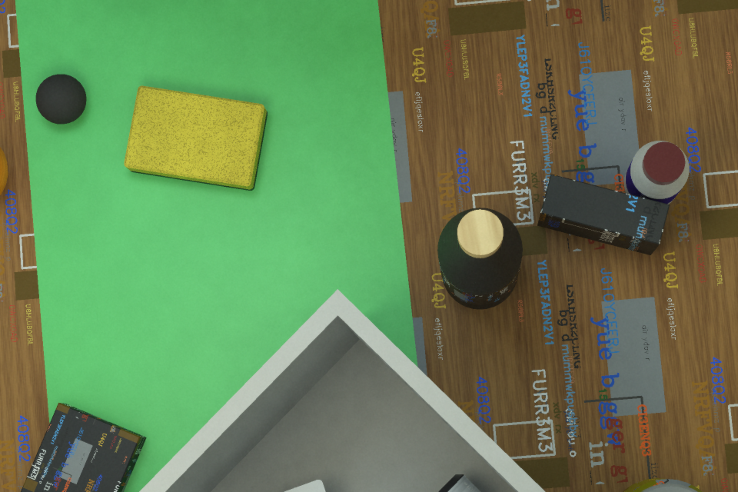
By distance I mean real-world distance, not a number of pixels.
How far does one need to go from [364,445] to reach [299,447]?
0.051 metres

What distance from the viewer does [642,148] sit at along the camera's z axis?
130.7 cm

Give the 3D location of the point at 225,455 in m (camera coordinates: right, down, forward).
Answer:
(-0.103, 0.150, 1.256)

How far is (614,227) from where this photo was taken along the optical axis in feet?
4.271

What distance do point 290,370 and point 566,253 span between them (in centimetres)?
29.1

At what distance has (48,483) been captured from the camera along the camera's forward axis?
134.5 cm

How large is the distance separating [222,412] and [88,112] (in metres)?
0.360

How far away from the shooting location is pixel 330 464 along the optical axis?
1.358m

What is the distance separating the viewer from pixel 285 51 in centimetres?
140.4

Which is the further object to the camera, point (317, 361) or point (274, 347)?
point (274, 347)

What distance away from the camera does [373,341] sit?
3.773ft

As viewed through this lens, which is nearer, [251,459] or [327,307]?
[327,307]

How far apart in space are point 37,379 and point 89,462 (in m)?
0.086

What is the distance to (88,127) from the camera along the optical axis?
4.613ft

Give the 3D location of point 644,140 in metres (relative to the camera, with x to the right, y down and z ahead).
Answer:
(0.217, -0.083, 1.378)

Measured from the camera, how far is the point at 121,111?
55.36 inches

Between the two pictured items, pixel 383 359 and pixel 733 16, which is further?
pixel 733 16
